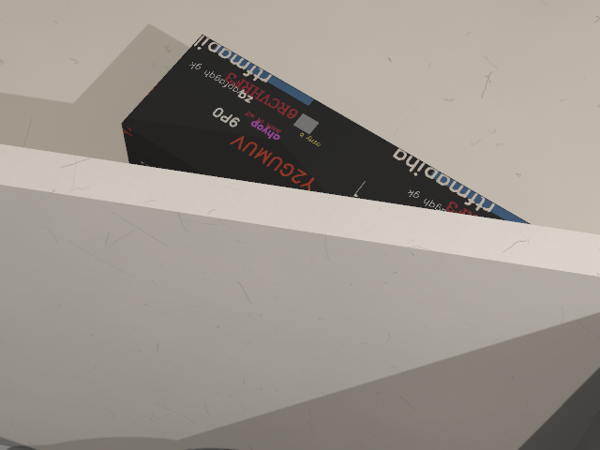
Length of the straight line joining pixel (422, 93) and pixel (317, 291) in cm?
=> 21.3cm.
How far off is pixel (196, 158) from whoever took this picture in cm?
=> 39.8cm.
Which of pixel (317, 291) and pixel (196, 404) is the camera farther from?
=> Pixel (196, 404).
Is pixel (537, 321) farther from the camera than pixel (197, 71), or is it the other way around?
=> Pixel (197, 71).
